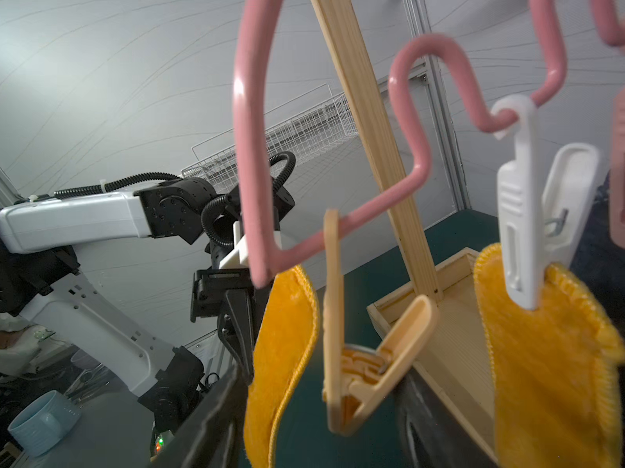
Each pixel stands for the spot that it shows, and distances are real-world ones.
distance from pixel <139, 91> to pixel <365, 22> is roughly 553 mm
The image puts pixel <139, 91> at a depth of 591 mm.
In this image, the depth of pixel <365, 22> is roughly 632 mm.
